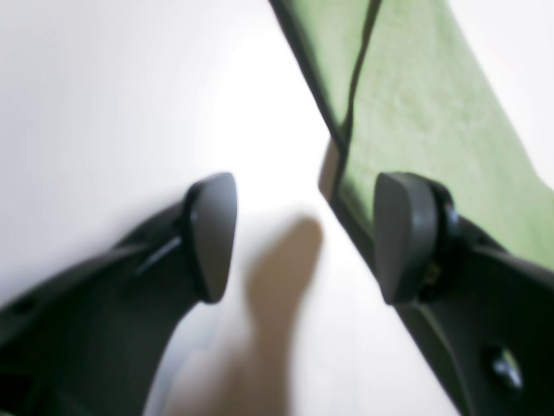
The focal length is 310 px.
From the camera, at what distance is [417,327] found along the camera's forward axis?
153mm

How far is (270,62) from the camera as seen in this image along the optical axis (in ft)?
0.483

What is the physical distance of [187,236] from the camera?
8.1 cm

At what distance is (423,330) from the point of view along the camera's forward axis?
15.4 centimetres
